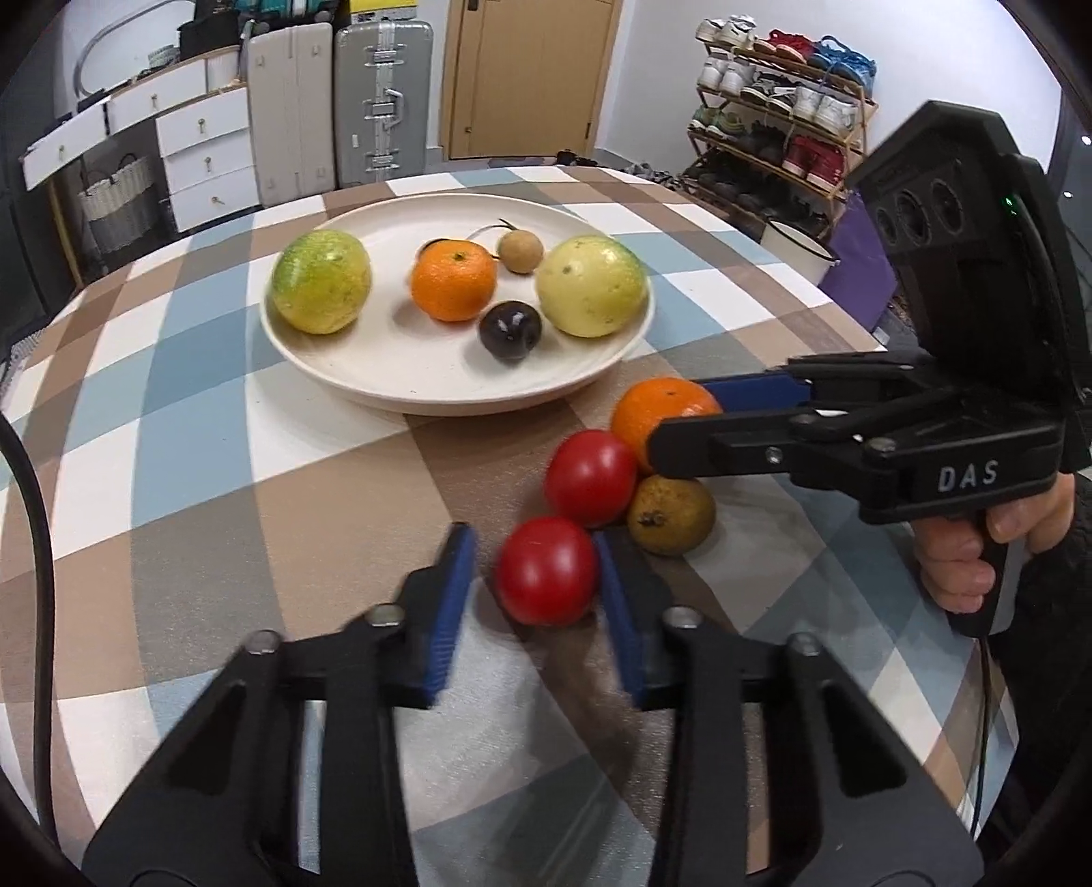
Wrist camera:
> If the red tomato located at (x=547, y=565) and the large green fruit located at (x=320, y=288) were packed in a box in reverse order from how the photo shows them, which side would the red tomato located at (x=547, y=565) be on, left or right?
left
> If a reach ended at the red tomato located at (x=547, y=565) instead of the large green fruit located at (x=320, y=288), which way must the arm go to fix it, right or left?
left
